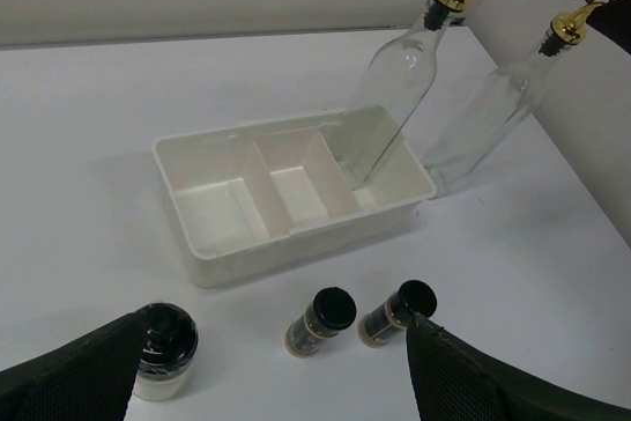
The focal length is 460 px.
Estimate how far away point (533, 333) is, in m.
0.59
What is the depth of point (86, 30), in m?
0.60
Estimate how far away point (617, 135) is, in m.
0.72
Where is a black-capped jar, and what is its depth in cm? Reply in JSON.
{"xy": [329, 314], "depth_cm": 40.2}
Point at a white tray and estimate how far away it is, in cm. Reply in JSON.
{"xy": [262, 201], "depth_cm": 53.3}
